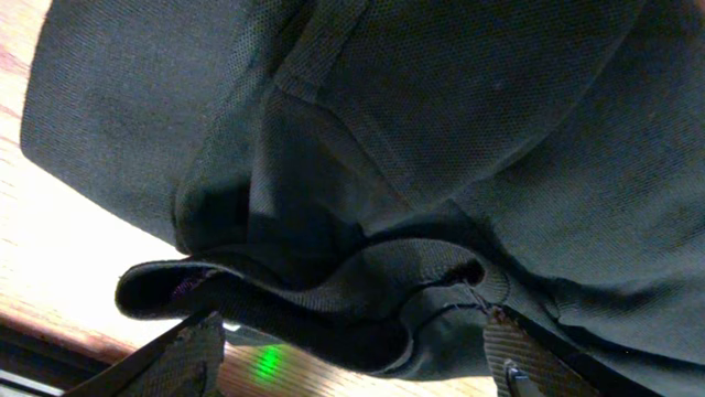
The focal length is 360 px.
Is the camera closer to the surface at (122, 374) than to the surface at (118, 352)? (yes/no) yes
Estimate depth: the surface at (422, 153). The depth is 98 millimeters.
Depth estimate for the surface at (552, 378), please. It's 69 millimeters away.
Can you estimate how far the surface at (422, 153) is from the surface at (491, 357)? Estimated: 59 millimeters.
